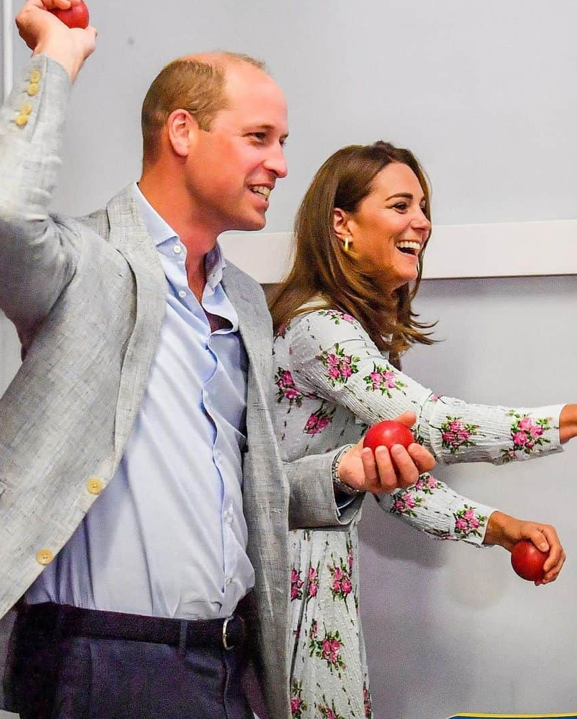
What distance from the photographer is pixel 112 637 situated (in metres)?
1.35

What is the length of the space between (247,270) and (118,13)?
756 mm

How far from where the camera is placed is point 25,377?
1310 millimetres

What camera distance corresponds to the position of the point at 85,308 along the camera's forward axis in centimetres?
132

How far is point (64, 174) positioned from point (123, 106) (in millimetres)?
236

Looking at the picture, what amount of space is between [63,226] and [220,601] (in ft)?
1.87

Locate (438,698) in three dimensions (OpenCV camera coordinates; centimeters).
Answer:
(35, 79, 236)

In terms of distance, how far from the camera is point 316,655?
1.88 metres

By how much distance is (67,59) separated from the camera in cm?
128

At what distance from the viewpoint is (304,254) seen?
211 centimetres

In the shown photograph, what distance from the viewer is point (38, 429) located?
1.28m

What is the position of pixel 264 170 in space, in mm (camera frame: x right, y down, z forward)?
(-39, -307, 1641)

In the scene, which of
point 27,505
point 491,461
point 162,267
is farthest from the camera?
point 491,461

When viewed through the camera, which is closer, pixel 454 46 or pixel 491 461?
pixel 491 461

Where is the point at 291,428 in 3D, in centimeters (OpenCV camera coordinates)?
(1, 14, 197)

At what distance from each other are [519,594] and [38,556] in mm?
1374

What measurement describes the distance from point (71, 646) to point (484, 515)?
35.2 inches

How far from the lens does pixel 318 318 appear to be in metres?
1.92

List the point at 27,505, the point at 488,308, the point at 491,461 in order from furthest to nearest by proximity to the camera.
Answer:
the point at 488,308 > the point at 491,461 > the point at 27,505

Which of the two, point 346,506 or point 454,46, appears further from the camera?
point 454,46

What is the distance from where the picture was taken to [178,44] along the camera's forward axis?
2.55 meters

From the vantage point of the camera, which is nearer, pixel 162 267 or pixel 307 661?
pixel 162 267

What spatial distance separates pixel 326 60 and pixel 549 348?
872 mm
